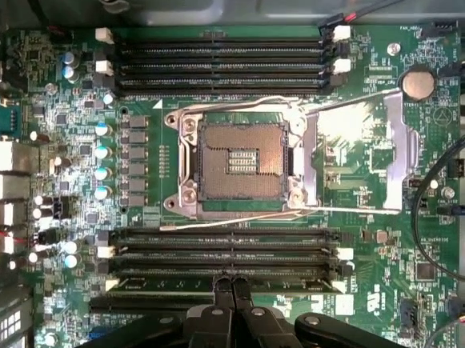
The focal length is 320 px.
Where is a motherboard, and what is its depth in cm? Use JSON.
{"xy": [402, 264], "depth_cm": 20.6}
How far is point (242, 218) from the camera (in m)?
0.207
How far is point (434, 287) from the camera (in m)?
0.205
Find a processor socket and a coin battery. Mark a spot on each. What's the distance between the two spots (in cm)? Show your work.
Processor socket: pixel (240, 160), depth ~ 20.8 cm
Coin battery: pixel (415, 82), depth ~ 20.0 cm
Gap across the image ~ 12.2 cm
Depth gap = 20.8 - 20.0 = 0.8 cm
Straight-line distance = sqrt(gap across the image**2 + depth gap**2) = sqrt(12.2**2 + 0.8**2) = 12.2 cm
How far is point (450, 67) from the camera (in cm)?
19.9
